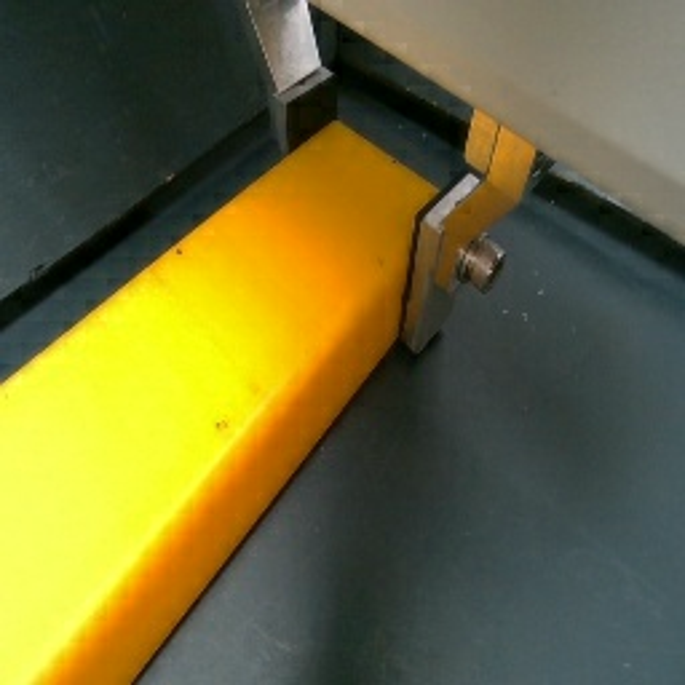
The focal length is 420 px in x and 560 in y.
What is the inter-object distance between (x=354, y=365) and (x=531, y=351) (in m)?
0.07

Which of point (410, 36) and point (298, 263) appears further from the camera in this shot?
point (298, 263)

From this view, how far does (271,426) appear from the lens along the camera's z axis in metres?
0.09

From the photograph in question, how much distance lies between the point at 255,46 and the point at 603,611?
0.488 feet

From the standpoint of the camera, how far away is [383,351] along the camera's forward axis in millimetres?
131

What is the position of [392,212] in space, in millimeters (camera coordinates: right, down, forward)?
(16, -28, 118)

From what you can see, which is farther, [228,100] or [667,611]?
[228,100]

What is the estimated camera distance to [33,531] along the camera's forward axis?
0.259 ft

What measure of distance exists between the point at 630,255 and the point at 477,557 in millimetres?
122

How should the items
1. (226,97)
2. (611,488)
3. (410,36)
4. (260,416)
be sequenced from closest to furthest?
1. (410,36)
2. (260,416)
3. (611,488)
4. (226,97)

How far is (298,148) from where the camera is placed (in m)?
0.13

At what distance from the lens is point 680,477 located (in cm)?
12.2

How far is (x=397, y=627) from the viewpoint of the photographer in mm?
101

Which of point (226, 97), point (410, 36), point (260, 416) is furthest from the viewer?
point (226, 97)

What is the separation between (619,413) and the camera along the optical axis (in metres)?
0.13

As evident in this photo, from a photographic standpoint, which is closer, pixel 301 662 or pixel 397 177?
pixel 301 662

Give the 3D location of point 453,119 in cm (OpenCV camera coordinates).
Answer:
(5.5, -7.8, 19.1)

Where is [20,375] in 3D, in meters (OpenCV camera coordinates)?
(-0.070, 0.005, 0.092)

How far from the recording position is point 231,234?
112mm

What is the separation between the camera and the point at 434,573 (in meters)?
0.11

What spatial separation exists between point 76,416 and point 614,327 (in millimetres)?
167

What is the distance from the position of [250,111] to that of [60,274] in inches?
3.67
